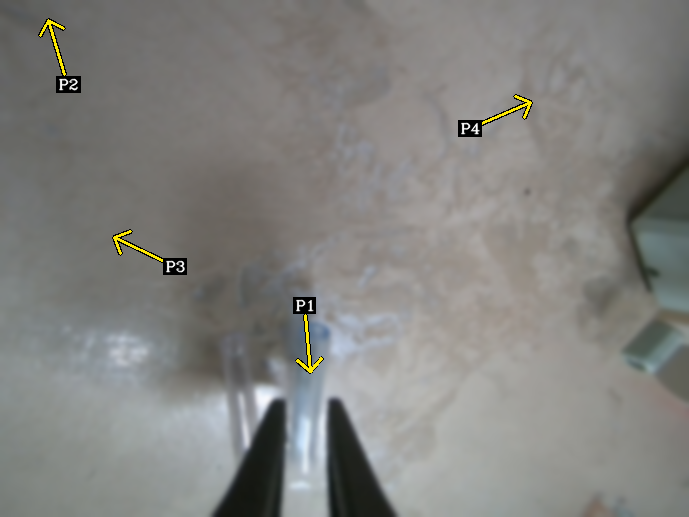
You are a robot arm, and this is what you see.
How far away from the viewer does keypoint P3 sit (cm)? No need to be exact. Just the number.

7

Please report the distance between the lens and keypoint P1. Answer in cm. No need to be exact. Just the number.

11

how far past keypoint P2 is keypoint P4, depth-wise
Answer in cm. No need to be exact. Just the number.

5

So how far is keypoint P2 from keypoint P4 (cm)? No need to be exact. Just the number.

15

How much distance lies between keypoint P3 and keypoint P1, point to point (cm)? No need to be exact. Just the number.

8

